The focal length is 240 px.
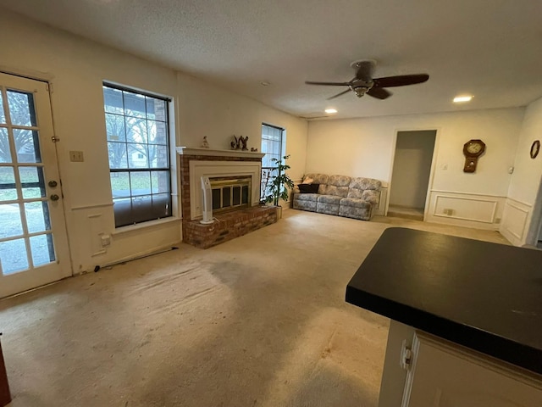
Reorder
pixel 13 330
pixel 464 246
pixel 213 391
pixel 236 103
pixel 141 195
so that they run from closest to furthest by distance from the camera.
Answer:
pixel 464 246 → pixel 213 391 → pixel 13 330 → pixel 141 195 → pixel 236 103

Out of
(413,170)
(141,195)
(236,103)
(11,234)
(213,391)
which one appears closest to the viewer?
(213,391)

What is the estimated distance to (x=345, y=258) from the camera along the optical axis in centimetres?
335

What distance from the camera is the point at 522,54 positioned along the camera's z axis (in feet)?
8.11

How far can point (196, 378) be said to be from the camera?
1479 millimetres

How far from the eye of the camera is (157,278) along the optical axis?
2619mm

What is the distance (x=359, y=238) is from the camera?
420cm

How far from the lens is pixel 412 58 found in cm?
266

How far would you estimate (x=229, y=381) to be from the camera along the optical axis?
147 cm

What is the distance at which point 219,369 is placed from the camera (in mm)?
1547

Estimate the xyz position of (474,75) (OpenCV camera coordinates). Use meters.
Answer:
(2.57, -1.61, 3.07)

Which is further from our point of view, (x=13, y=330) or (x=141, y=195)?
(x=141, y=195)

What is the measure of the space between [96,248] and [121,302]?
3.16 feet

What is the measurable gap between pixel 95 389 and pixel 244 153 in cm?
371

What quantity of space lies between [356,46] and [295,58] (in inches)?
26.6

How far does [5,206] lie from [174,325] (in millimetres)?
1857

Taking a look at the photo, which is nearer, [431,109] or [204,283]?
[204,283]

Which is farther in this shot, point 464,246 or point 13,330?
point 13,330

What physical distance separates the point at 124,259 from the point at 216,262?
1.14 meters

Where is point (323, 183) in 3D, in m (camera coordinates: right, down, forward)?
(1.42, -0.54, 6.61)

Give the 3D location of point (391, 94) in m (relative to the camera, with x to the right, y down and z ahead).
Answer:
(1.97, -1.77, 3.96)

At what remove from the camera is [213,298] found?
2305 mm

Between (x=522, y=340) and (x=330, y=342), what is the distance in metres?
1.49
